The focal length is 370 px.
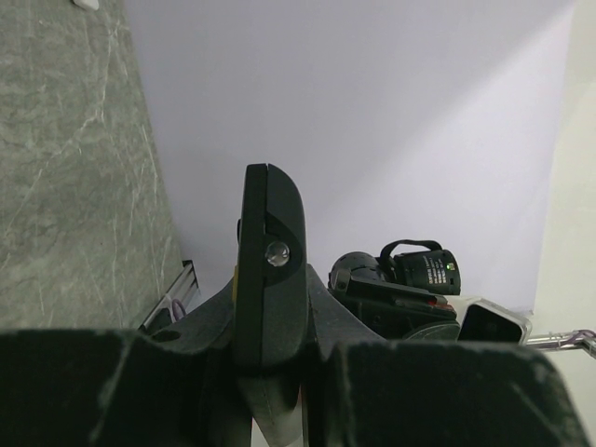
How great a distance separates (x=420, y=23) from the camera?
715 mm

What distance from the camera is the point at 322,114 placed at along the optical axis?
0.76 metres

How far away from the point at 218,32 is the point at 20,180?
0.50m

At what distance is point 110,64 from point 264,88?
0.28 meters

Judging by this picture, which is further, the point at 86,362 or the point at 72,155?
the point at 72,155

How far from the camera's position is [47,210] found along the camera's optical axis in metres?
0.41

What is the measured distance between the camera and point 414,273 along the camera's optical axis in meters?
0.35

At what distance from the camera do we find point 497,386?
0.102 feet

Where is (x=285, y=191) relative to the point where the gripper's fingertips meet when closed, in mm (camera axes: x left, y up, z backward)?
(-3, 25, 70)

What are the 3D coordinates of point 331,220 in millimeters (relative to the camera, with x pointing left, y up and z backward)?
(-80, 13, -835)

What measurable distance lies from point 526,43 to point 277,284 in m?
0.90

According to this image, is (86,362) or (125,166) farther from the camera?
(125,166)

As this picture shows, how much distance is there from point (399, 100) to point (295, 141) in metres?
0.23

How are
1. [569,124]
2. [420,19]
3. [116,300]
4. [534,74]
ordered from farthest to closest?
[569,124] > [534,74] > [420,19] > [116,300]

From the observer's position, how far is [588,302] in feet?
3.24

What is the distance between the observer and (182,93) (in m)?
0.74

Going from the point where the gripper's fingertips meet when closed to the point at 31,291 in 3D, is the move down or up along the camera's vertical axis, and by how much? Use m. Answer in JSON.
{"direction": "down", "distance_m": 0.050}

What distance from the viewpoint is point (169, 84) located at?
0.73m

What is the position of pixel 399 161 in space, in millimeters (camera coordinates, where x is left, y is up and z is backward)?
(-225, 142, -803)

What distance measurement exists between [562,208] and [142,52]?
103.3 centimetres

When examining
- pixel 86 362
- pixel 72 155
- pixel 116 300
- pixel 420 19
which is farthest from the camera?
pixel 420 19

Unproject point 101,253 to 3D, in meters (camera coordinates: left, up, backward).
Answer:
(0.270, -0.039, -0.501)

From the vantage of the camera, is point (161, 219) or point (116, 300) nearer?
point (116, 300)

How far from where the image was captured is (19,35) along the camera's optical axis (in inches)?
15.58

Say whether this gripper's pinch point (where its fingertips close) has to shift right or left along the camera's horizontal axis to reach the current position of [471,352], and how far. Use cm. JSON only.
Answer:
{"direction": "right", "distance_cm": 2.2}

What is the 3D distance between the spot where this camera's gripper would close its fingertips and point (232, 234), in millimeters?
695

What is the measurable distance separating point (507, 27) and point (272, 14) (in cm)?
47.0
